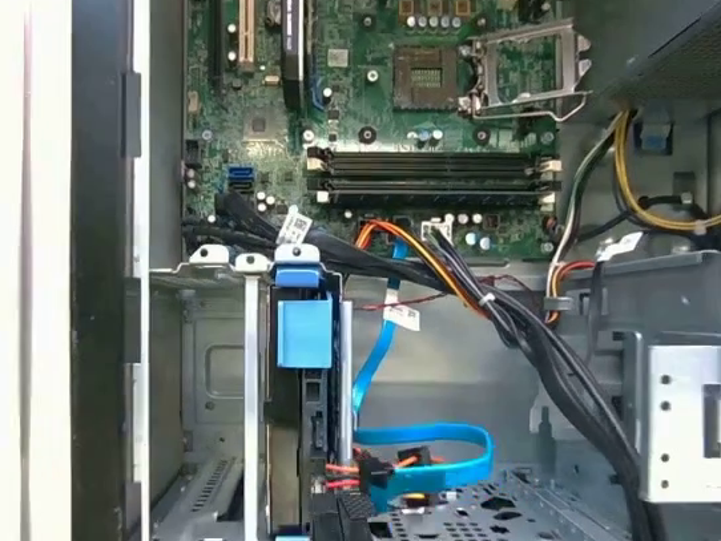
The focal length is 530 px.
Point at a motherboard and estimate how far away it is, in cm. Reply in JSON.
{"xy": [329, 103], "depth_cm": 34.5}
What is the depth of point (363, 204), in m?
0.34
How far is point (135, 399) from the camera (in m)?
0.20
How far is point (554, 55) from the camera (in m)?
0.34
